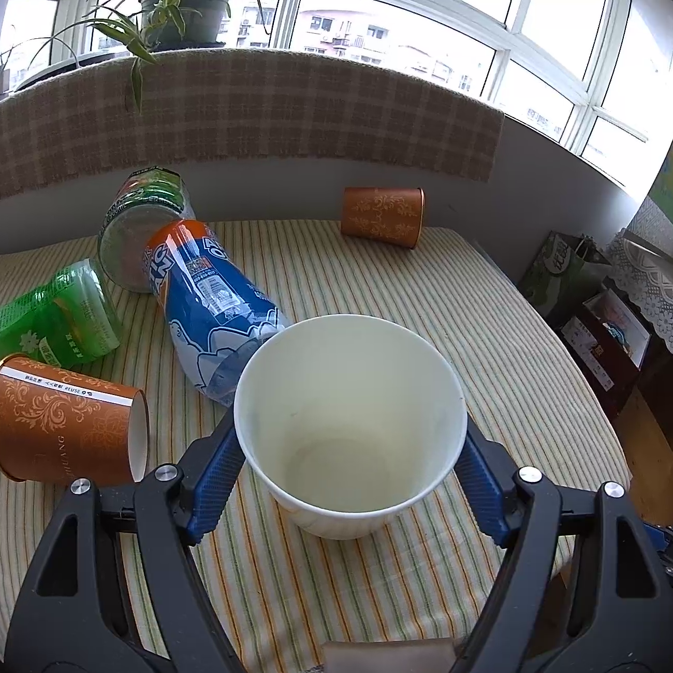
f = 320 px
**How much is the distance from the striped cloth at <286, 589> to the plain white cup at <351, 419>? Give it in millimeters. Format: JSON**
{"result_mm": 100}

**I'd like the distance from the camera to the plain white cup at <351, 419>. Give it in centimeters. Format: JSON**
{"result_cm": 15.1}

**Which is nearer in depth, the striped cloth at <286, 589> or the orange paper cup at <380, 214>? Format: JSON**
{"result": "striped cloth"}

